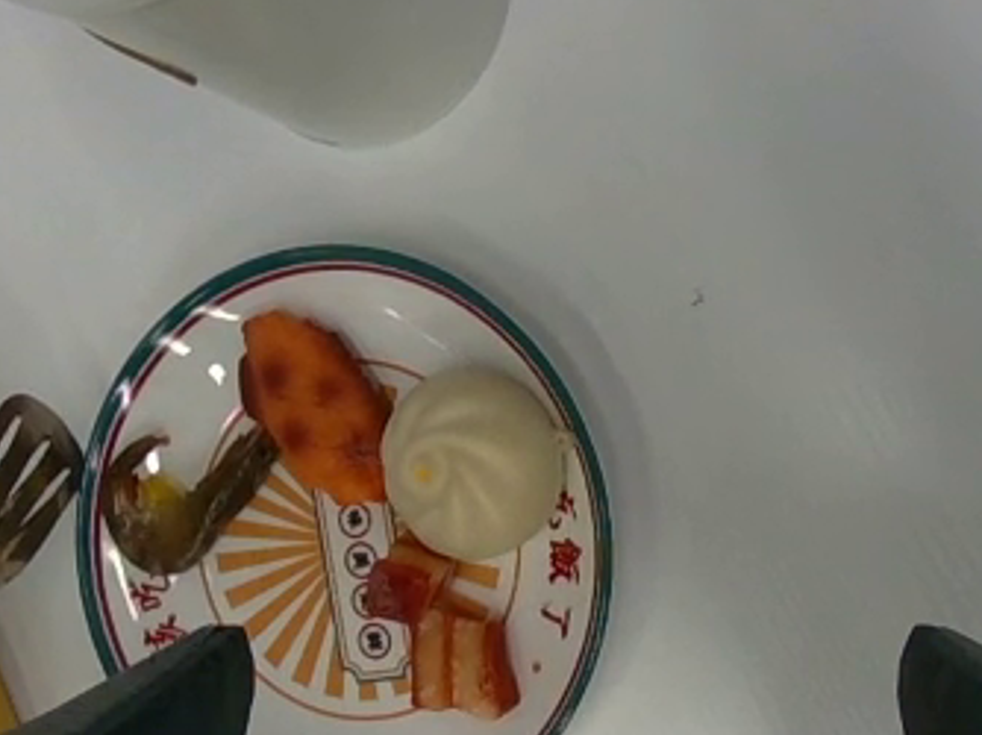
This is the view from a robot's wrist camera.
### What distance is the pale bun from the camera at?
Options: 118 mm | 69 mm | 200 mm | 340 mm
340 mm

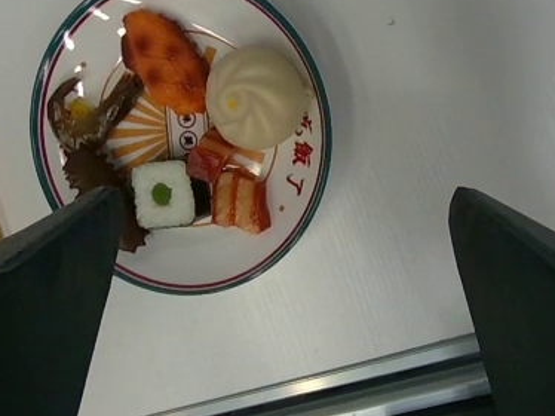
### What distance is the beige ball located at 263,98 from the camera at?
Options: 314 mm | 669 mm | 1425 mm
314 mm

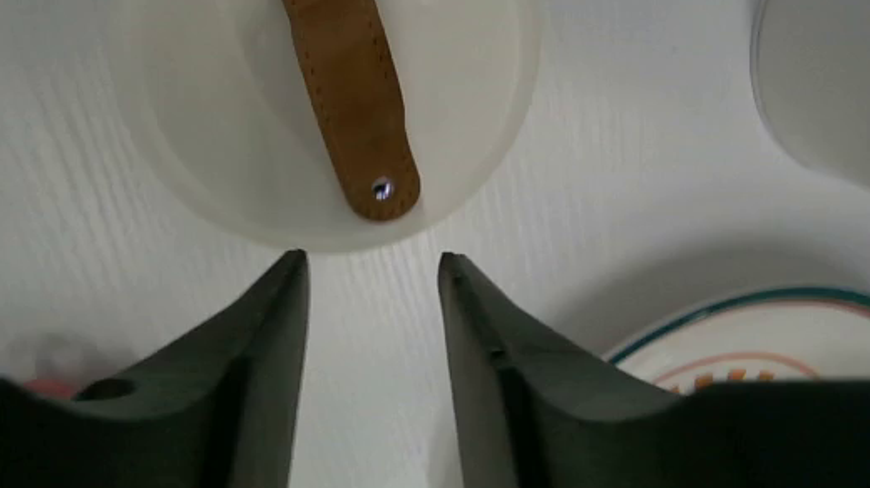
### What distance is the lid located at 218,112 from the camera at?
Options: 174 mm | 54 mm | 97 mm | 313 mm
174 mm

